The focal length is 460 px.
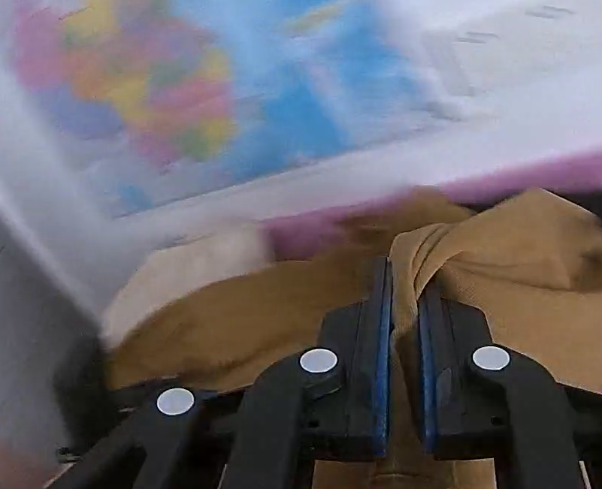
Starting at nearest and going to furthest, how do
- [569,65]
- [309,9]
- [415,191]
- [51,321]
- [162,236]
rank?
[569,65], [309,9], [415,191], [162,236], [51,321]

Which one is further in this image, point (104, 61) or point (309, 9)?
point (104, 61)

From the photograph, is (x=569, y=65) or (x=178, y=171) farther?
(x=178, y=171)

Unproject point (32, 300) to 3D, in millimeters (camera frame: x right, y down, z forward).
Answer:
(-1054, 260, 1599)

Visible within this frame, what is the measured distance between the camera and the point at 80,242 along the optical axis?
4.321 feet

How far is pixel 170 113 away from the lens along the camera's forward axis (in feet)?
2.398

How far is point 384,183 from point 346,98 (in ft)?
0.458

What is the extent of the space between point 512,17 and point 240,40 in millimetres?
349

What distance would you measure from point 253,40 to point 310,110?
121mm

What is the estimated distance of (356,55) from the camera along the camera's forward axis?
20.37 inches

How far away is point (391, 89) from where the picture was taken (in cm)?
53.1

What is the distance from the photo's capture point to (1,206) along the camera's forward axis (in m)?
1.510

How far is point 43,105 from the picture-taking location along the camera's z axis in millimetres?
898

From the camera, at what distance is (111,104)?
0.785 meters

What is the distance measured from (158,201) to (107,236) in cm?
34.3

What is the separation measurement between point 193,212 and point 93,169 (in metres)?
0.290

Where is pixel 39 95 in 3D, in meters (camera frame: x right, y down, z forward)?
(-0.598, -0.291, 0.882)

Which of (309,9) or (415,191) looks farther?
(415,191)

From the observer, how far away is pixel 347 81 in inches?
21.67

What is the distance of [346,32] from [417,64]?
0.303ft

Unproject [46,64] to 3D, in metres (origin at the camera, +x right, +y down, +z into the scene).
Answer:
(-0.539, -0.326, 0.799)

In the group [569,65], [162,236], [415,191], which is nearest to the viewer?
[569,65]

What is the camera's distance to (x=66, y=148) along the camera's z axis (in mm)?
980
